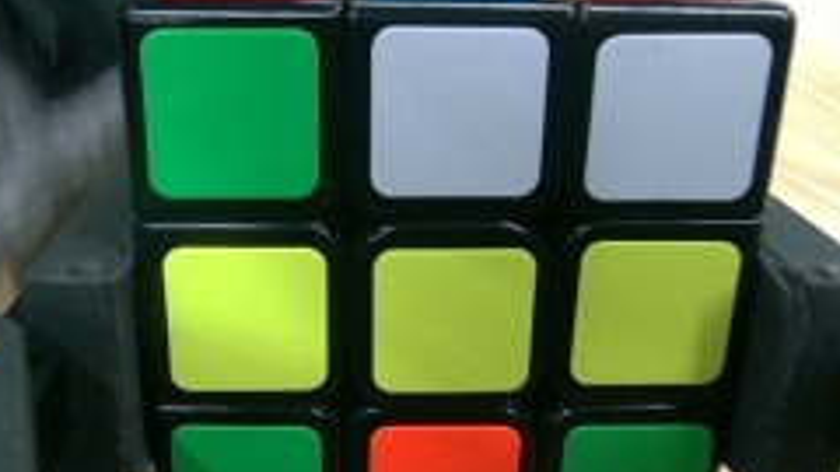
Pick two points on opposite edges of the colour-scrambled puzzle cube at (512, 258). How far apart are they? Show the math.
Actual size: about 6.0 cm
Edges: (138, 258), (754, 258)
Size in pixels = 754 - 138 = 616 px
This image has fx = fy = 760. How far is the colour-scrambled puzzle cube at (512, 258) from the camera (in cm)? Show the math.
Distance = focal length * actual size / size in pixels = 760 * 6.0 / 616 = 7.4 cm
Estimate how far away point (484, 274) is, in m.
0.07
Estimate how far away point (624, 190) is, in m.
0.07
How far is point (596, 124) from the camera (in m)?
0.07
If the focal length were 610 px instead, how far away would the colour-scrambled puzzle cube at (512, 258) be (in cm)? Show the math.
Distance = focal length * actual size / size in pixels = 610 * 6.0 / 616 = 5.9 cm
